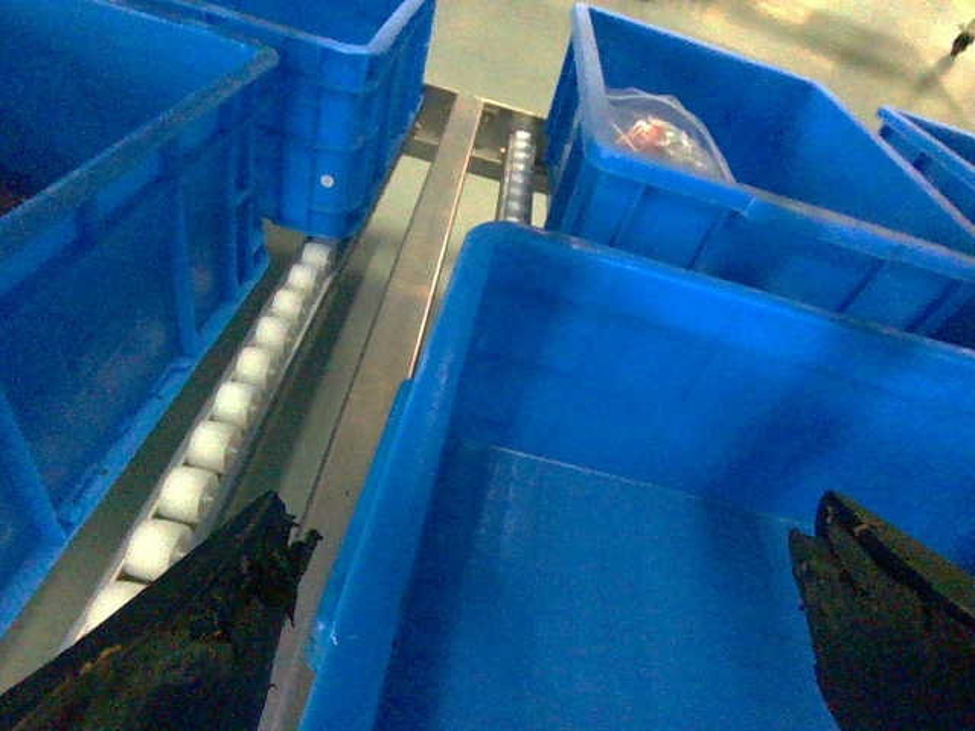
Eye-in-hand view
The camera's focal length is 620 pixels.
- How far are the gripper fingertips from the blue box at (133, 255) (mm)? No need to be exact.
- 288 mm.
